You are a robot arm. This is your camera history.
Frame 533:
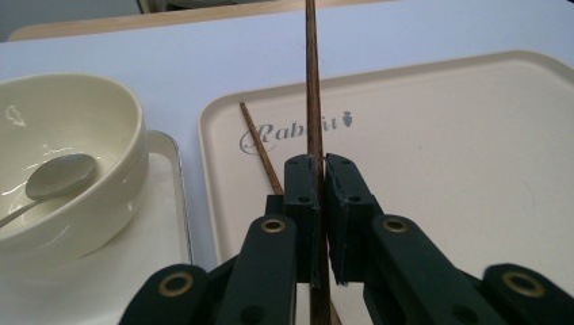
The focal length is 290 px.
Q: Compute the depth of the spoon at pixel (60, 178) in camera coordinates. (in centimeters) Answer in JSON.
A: {"result_cm": 18.2}
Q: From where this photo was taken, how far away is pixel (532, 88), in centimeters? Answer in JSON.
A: {"result_cm": 29.7}
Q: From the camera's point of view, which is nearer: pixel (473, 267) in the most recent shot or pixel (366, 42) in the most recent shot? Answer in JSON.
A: {"result": "pixel (473, 267) in the most recent shot"}
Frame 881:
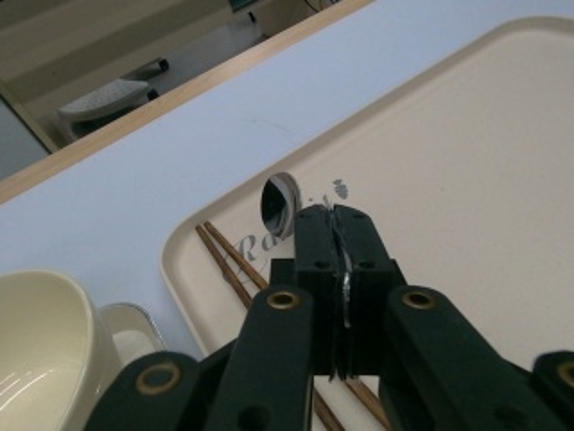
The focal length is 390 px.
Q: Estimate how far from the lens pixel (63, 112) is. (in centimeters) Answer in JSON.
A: {"result_cm": 172.2}
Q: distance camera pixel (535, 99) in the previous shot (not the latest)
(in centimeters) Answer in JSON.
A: {"result_cm": 28.4}
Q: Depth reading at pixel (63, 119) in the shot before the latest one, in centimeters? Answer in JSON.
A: {"result_cm": 19.0}
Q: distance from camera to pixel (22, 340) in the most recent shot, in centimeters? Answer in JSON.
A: {"result_cm": 19.6}
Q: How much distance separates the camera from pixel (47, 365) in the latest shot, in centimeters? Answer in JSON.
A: {"result_cm": 20.2}
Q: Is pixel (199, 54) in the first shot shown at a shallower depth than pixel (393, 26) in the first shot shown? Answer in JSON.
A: {"result": true}
